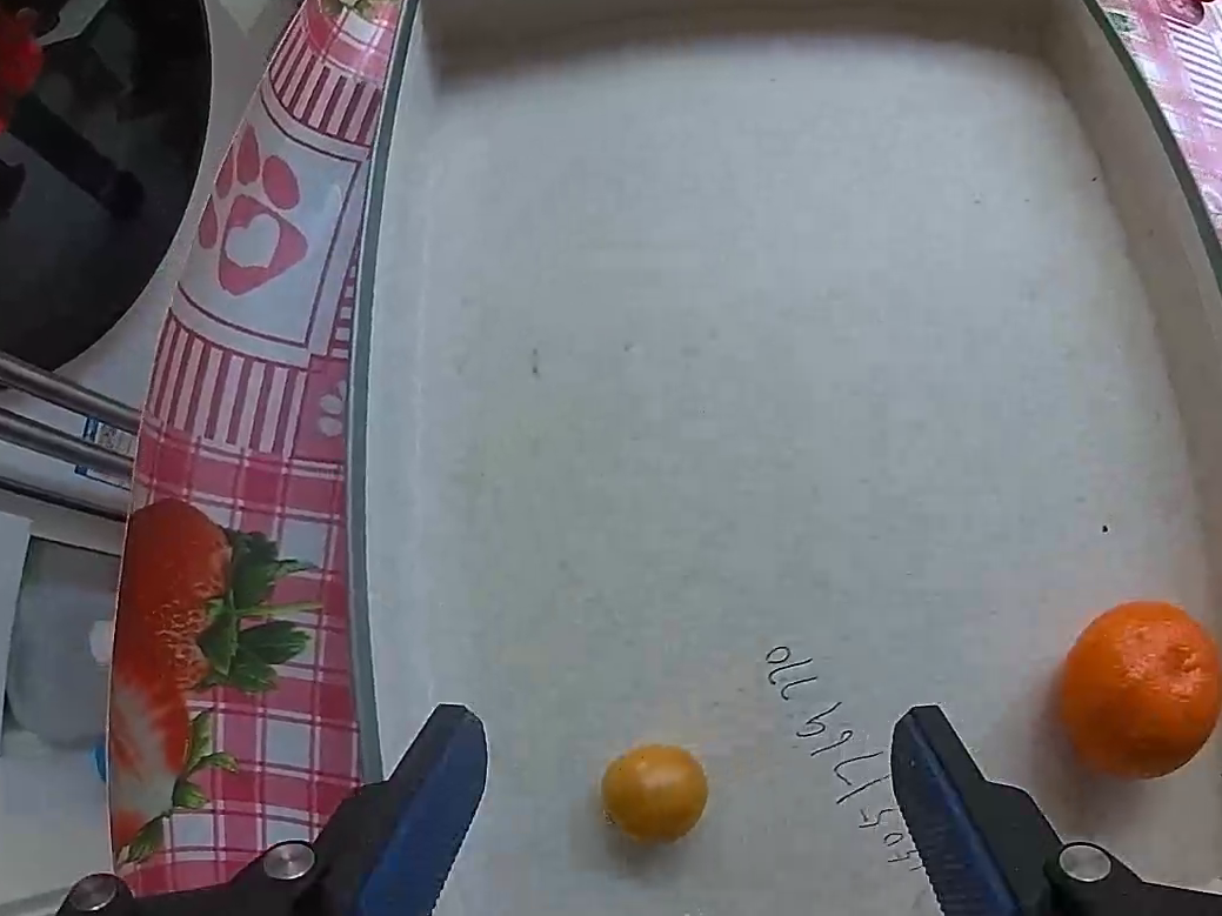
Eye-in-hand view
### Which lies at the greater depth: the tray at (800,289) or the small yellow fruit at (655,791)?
tray

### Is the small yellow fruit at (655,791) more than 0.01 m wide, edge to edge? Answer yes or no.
yes

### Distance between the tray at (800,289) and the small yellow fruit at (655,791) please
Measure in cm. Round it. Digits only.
12

